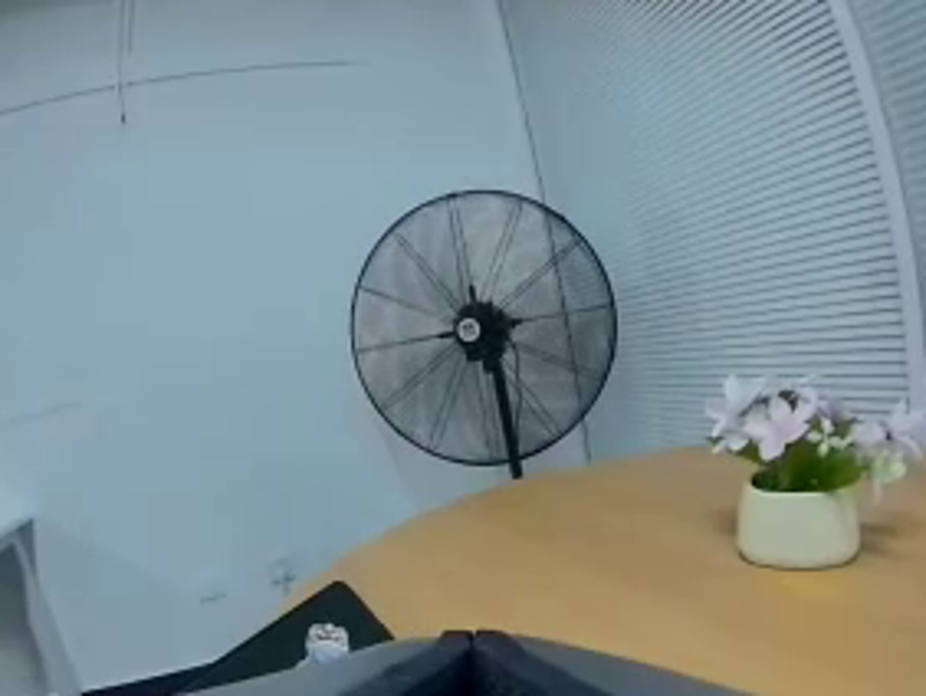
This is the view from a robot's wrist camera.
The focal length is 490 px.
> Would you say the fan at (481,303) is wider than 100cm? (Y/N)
N
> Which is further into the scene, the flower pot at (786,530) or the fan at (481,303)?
fan
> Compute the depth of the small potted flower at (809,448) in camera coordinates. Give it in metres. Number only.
0.395
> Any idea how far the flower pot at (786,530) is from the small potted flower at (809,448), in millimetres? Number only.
87
